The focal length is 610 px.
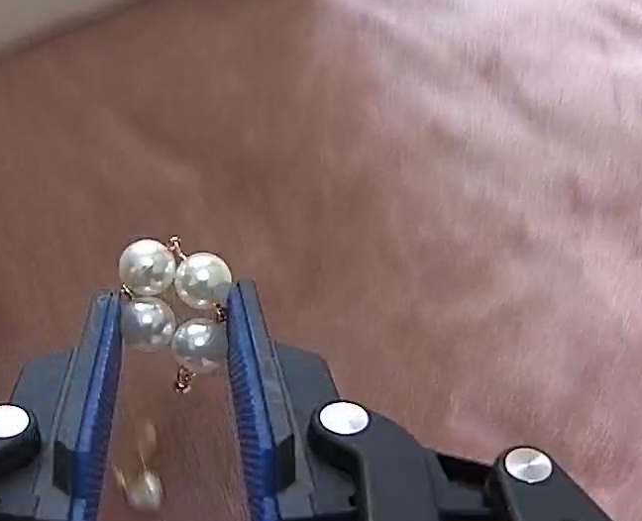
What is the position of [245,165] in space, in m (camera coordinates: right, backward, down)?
(-0.030, -0.235, -0.037)

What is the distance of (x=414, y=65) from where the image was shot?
26.3 cm

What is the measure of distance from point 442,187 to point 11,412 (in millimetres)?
190

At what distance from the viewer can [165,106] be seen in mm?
244

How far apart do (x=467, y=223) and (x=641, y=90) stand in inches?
5.10

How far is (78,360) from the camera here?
98 mm

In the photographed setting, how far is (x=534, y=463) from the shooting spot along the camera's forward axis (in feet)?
0.270

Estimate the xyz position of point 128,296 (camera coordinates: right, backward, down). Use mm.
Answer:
(-39, -122, 8)

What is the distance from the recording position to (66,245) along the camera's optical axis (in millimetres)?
216

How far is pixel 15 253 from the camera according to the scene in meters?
0.212

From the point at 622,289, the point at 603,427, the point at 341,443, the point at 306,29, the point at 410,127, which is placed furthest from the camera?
the point at 306,29

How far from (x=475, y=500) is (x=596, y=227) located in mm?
184

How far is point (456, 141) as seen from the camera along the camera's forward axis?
24.7 cm

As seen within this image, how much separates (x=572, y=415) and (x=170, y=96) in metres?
0.205

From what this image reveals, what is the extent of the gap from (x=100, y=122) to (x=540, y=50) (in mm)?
211

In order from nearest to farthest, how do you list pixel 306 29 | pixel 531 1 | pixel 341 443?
pixel 341 443
pixel 306 29
pixel 531 1

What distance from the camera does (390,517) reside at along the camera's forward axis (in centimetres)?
7.2

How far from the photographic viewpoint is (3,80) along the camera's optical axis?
0.795 ft

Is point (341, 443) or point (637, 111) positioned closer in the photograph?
point (341, 443)

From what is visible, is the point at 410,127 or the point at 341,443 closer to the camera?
the point at 341,443

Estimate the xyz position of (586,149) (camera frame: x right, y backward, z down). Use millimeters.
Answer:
(120, -250, -43)

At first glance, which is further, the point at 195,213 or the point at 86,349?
the point at 195,213

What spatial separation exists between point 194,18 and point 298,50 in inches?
2.12
